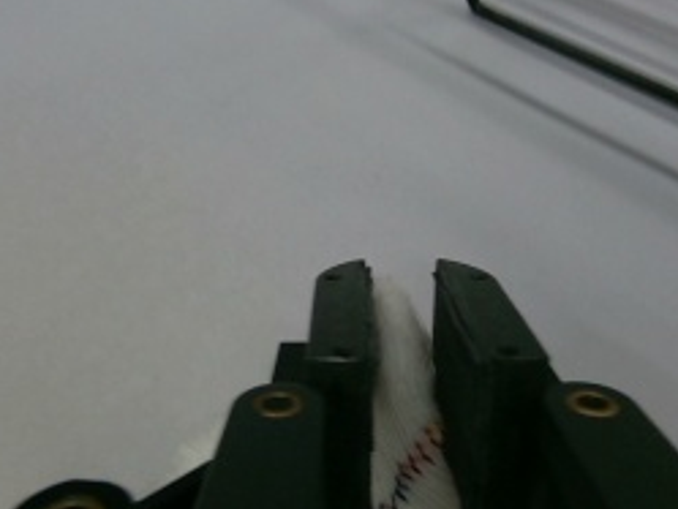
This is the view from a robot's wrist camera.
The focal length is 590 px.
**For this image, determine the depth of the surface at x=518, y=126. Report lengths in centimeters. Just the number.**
18

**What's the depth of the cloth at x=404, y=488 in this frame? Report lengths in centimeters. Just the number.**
9

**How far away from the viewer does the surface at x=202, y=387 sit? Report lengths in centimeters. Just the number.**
14

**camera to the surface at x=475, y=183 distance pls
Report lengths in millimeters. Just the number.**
164

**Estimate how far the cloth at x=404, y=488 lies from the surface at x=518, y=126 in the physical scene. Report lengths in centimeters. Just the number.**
12

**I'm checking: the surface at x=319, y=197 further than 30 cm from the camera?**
Nope

